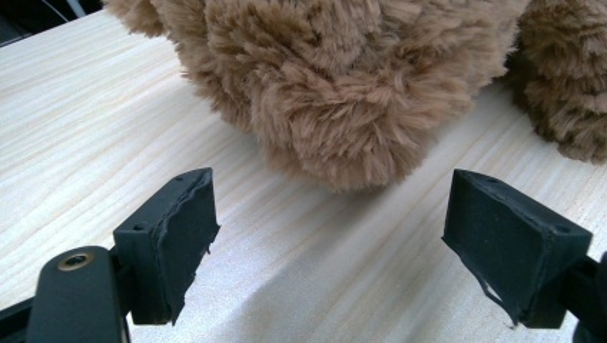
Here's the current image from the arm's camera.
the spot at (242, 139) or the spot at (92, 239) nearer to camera spot at (92, 239)
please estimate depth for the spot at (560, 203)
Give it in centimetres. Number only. 12.9
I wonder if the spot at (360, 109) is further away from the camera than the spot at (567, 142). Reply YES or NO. NO
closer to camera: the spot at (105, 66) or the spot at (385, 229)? spot at (385, 229)
